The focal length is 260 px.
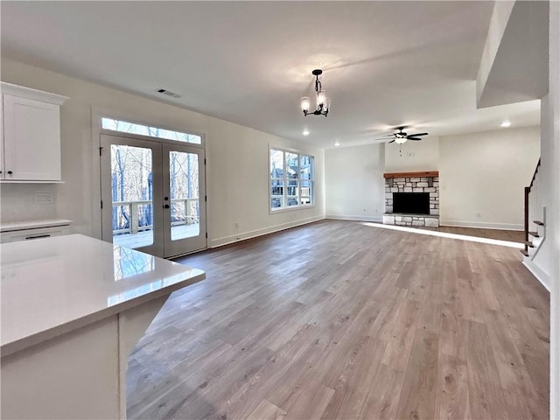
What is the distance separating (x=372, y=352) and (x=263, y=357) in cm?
79

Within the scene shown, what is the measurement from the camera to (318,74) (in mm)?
3221

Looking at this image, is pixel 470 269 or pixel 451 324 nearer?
pixel 451 324

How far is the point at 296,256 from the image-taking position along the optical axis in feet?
14.8

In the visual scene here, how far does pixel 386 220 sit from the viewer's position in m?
8.20

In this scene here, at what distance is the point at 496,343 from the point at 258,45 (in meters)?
3.34

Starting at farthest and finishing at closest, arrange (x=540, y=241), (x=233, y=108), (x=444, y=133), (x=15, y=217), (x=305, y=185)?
(x=305, y=185)
(x=444, y=133)
(x=233, y=108)
(x=540, y=241)
(x=15, y=217)

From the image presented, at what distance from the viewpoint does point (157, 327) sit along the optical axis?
225 cm

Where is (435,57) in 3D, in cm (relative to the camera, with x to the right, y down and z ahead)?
(176, -173, 294)

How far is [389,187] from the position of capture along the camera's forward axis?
27.8 feet

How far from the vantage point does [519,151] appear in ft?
21.8

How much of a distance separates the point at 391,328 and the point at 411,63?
2.92 meters

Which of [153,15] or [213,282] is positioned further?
[213,282]

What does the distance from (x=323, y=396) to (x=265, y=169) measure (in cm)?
567

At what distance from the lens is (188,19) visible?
2240mm

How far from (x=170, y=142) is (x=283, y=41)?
2745 mm

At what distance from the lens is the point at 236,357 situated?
73.1 inches

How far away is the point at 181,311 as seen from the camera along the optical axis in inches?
101

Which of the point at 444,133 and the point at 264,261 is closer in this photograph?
the point at 264,261

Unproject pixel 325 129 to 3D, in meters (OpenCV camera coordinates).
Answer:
(1.09, -1.96, 6.31)

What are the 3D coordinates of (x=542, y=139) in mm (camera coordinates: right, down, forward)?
(3375, -907, 3354)

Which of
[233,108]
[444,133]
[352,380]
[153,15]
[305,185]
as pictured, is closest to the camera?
[352,380]

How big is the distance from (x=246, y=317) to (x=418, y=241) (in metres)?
4.58
